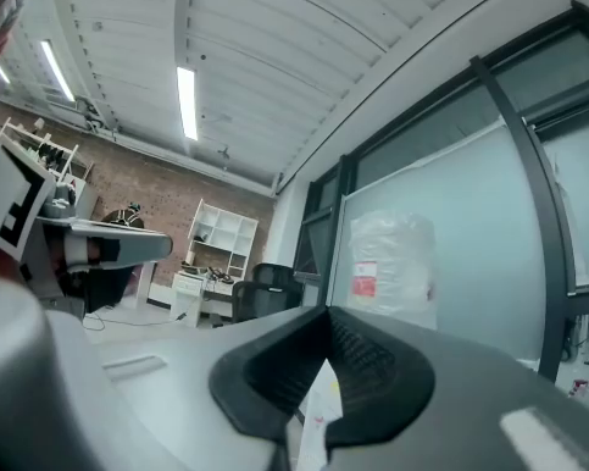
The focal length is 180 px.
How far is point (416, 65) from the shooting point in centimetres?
80.4

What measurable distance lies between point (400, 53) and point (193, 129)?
244.5cm

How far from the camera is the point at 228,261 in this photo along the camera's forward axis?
10.929 ft

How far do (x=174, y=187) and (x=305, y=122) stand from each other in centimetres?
272.2

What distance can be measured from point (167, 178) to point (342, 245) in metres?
3.438

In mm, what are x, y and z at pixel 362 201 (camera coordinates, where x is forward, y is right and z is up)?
(1632, 644, 316)

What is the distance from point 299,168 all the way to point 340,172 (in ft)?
2.951

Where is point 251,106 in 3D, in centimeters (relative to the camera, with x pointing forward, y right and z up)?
(196.1, -58.2, 155.8)

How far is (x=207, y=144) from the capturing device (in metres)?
2.915

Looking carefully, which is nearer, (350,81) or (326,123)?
(350,81)

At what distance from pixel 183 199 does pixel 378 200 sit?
3.382m

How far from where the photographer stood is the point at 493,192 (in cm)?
56.5

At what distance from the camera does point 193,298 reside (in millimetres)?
2521

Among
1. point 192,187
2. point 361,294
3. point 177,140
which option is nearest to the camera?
point 361,294

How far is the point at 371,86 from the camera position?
46.90 inches

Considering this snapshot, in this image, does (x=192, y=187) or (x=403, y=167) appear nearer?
(x=403, y=167)

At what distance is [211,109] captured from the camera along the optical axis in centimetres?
208.8

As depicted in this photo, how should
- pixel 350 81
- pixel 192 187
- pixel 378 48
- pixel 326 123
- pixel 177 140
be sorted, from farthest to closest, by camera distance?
pixel 192 187 → pixel 177 140 → pixel 326 123 → pixel 350 81 → pixel 378 48

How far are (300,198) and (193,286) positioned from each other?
2029mm

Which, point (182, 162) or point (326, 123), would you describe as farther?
point (182, 162)

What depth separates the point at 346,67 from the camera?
1.225 metres

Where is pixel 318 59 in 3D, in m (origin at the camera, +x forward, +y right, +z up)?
(1.216, 0.152, 1.580)

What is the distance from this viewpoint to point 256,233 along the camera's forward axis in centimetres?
362.0
